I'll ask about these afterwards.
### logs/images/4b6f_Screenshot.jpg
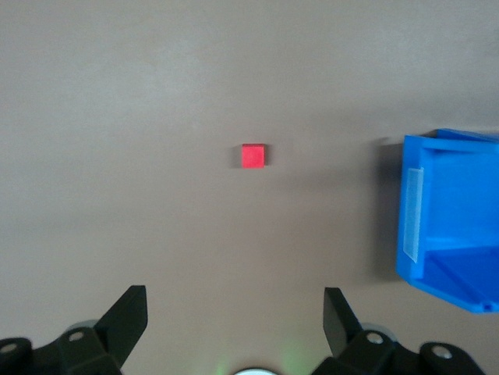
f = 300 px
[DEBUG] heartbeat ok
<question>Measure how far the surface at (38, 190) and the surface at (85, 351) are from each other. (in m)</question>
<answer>0.54</answer>
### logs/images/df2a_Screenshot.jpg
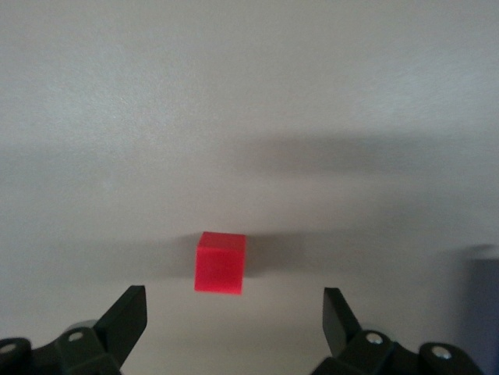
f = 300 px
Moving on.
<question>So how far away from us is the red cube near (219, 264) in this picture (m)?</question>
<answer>0.19</answer>
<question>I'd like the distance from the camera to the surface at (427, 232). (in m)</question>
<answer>0.23</answer>
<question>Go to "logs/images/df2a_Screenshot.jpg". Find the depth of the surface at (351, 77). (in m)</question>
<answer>0.22</answer>
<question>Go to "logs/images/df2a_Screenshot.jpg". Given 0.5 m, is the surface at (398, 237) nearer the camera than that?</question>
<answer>Yes.</answer>
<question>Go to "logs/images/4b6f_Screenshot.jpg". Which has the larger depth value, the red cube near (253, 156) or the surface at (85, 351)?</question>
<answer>red cube near (253, 156)</answer>
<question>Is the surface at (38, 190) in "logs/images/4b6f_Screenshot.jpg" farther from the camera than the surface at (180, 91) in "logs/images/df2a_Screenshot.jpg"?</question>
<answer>Yes.</answer>
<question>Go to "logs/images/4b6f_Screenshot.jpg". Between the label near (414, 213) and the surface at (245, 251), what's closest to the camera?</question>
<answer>label near (414, 213)</answer>
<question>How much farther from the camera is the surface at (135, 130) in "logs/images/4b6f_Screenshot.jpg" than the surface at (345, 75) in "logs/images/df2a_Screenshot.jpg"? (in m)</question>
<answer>0.28</answer>
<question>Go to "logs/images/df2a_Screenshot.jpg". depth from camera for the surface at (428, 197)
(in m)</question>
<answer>0.23</answer>
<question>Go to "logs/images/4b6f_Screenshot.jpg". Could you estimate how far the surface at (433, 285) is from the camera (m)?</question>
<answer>0.47</answer>
